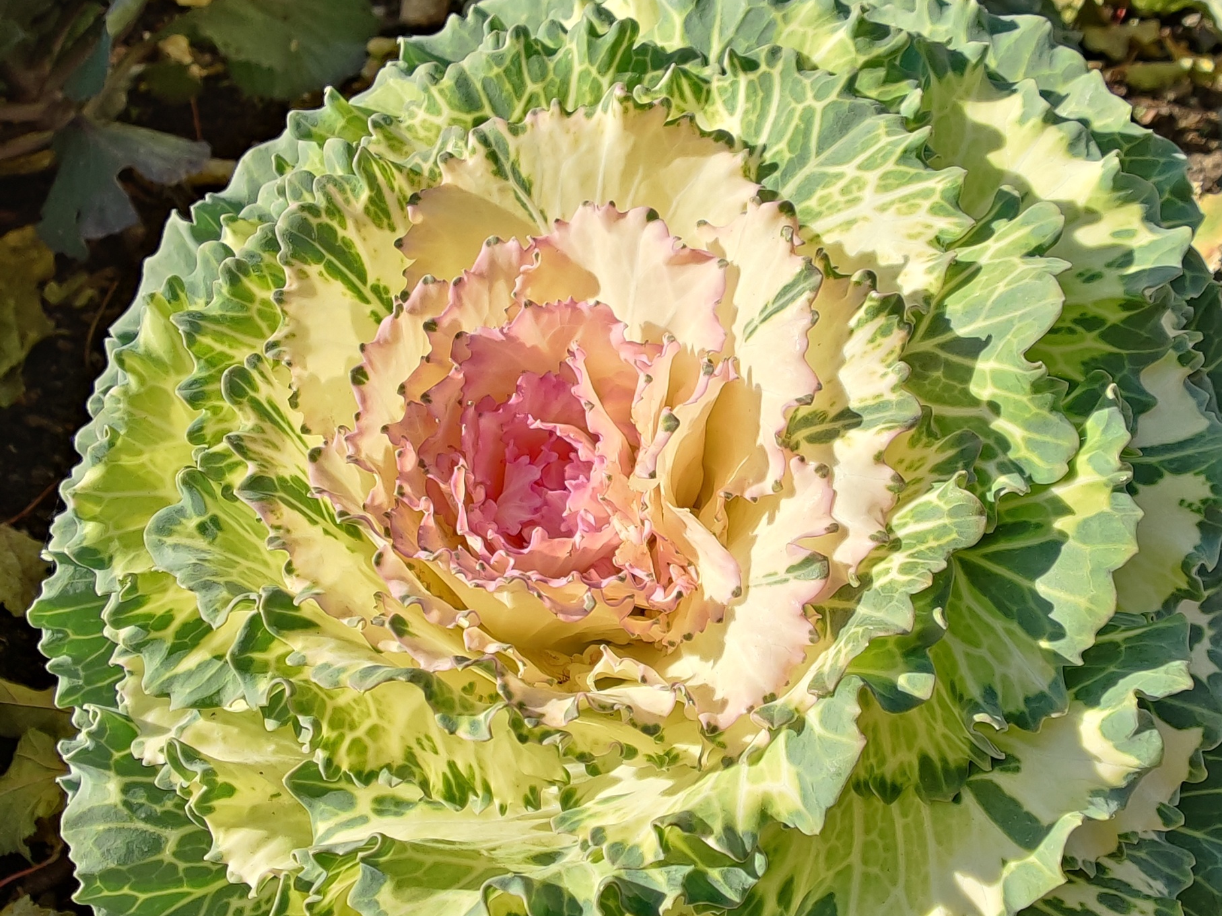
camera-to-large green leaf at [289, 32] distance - 1.40 m
